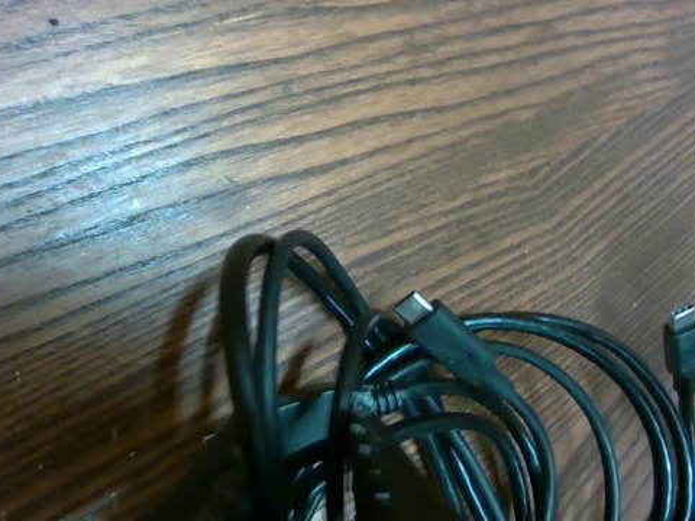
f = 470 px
(1) Which of the two, point (520, 405) or point (19, 387), is further from the camera?
Solution: point (520, 405)
(2) Work out how far point (265, 417) is from point (64, 94).
Solution: 8.6cm
(3) Estimate the camera's range to point (64, 94).
Solution: 10.3cm
